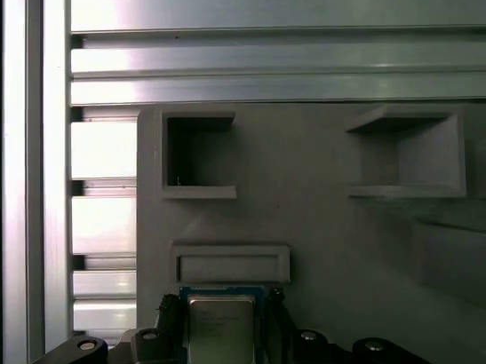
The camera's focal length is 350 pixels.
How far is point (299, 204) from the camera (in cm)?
18.0
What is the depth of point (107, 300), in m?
0.187
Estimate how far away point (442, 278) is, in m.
0.160
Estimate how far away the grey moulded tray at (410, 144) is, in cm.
15.4
